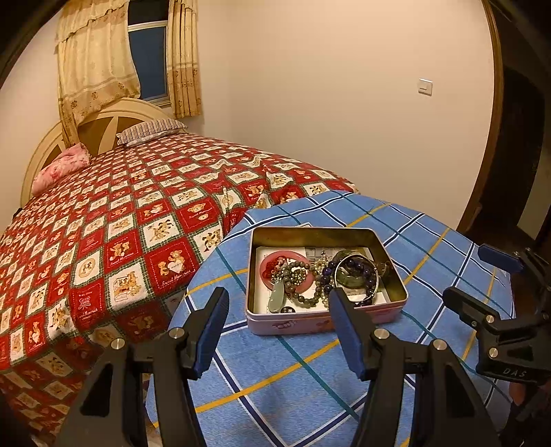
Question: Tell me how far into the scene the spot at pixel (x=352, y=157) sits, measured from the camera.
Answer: Around 1.373 m.

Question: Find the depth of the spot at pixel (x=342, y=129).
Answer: I'd say 1.321 m.

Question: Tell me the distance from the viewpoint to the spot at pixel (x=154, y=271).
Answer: It's 0.318 m away.

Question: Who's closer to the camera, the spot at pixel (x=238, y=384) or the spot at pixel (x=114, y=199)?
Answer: It's the spot at pixel (x=238, y=384).

